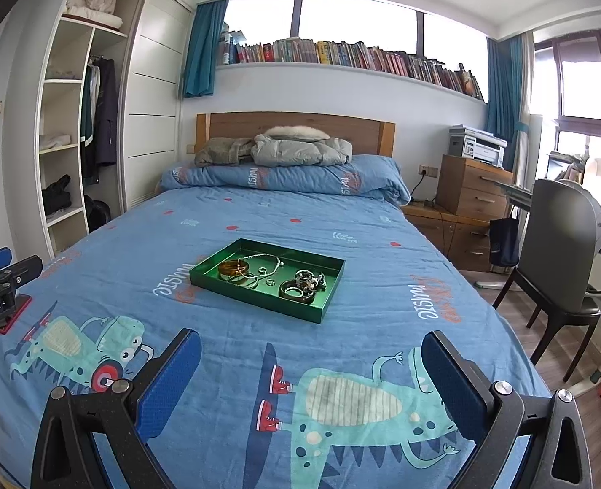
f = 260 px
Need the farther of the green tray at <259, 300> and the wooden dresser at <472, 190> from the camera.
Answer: The wooden dresser
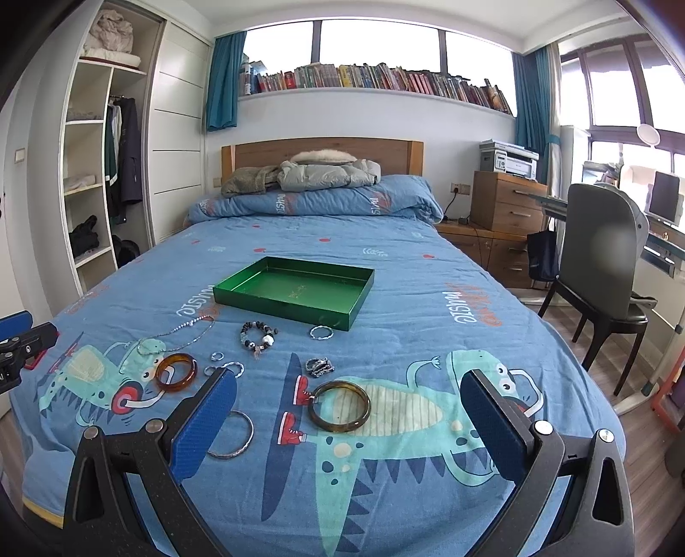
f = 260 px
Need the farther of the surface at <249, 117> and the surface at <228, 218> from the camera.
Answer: The surface at <249, 117>
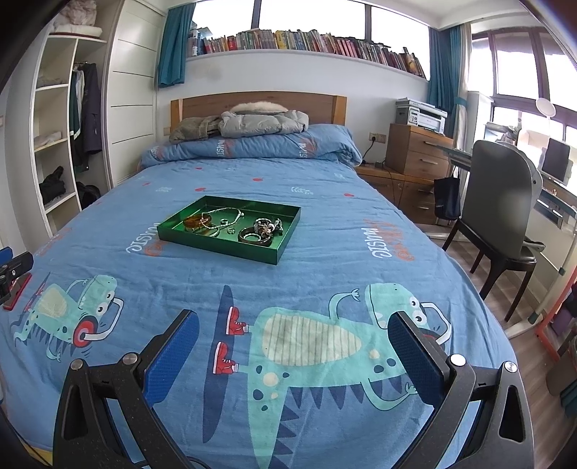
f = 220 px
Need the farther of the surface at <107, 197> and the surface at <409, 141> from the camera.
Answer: The surface at <409, 141>
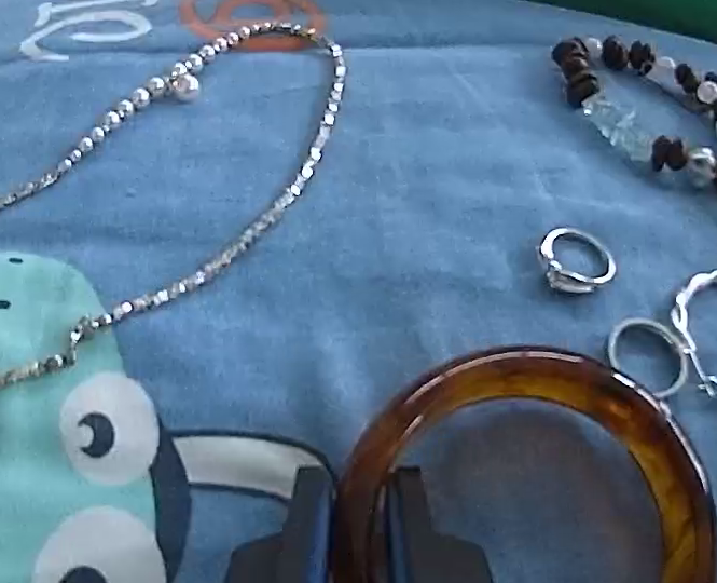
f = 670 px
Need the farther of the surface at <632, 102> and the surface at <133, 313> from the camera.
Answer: The surface at <632, 102>
